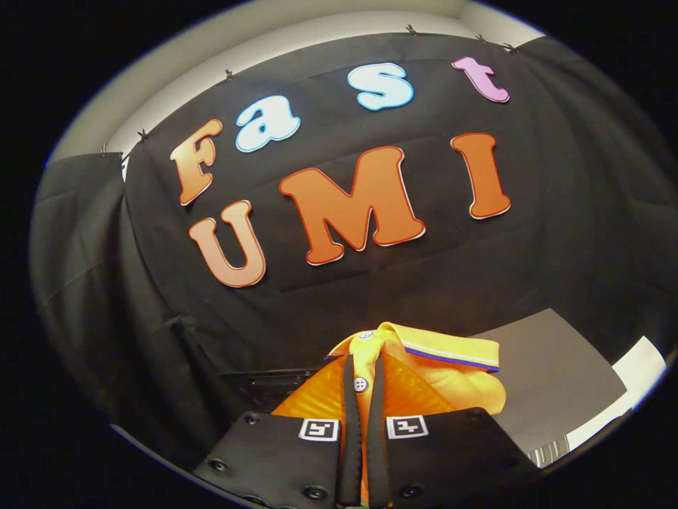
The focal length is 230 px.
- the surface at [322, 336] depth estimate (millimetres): 794
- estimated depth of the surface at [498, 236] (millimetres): 611
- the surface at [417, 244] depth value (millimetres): 660
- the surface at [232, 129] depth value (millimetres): 643
